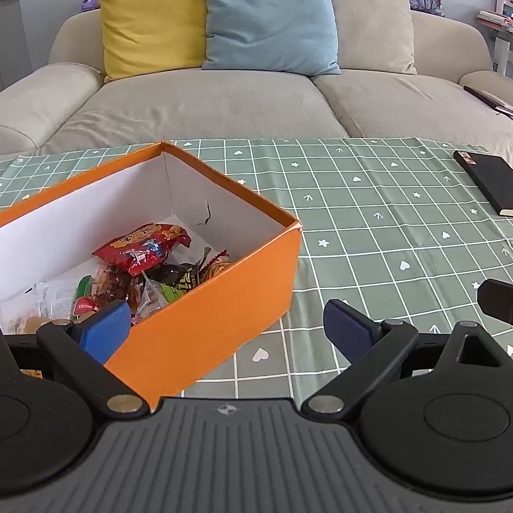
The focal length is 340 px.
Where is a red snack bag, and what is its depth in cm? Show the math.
Location: (145, 247)
Edges: (111, 265), (183, 227)
Size in pixels = √((183 - 111)² + (265 - 227)²) = 81 px
True size ≈ 8.8 cm
Depth = focal length · true size / size in pixels = 340 · 8.8 / 81 = 36.9 cm
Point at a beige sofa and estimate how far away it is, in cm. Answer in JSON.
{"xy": [225, 109], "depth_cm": 75.4}
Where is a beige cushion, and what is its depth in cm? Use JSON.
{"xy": [372, 22], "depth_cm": 98.7}
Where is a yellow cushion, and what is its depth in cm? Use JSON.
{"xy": [152, 20], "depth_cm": 99.7}
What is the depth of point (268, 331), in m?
0.319
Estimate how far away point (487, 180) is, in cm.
49.8
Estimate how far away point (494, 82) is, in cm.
98.1
